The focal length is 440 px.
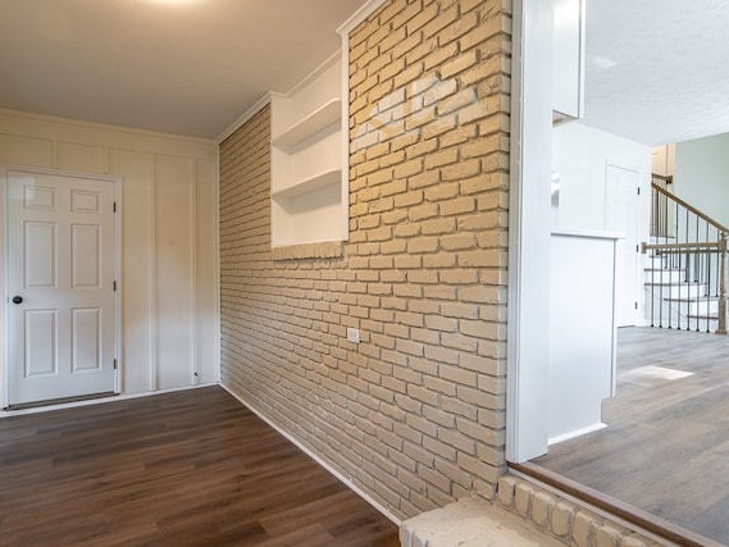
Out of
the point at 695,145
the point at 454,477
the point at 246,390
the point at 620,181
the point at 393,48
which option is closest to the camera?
the point at 454,477

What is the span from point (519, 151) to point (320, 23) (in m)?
1.62

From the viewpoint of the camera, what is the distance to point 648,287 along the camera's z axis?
6.40m

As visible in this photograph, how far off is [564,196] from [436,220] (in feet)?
12.9

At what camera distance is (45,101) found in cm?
376

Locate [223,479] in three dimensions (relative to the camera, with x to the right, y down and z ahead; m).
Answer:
(-0.88, 1.29, 2.74)

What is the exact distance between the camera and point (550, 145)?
1.84m

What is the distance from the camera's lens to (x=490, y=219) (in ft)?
5.85

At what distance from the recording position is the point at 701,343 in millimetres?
4894

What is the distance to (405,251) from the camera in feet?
7.39

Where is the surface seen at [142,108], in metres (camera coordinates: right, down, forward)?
(-2.00, -1.49, 3.92)

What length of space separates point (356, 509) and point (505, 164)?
76.7 inches

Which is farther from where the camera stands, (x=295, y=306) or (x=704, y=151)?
(x=704, y=151)

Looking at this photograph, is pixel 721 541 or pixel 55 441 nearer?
pixel 721 541

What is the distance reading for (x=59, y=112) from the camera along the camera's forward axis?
13.2 feet

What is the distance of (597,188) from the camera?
5665mm

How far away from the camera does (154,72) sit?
3216mm

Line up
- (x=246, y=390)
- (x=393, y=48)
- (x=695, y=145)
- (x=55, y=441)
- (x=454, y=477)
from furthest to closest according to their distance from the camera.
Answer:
(x=695, y=145)
(x=246, y=390)
(x=55, y=441)
(x=393, y=48)
(x=454, y=477)

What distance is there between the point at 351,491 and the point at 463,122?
213 centimetres

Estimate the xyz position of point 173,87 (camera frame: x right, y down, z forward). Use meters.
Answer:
(-1.53, -1.48, 3.49)

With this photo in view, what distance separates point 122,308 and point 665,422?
4.61m

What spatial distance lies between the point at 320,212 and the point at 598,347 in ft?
6.77

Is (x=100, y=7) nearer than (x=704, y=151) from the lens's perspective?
Yes
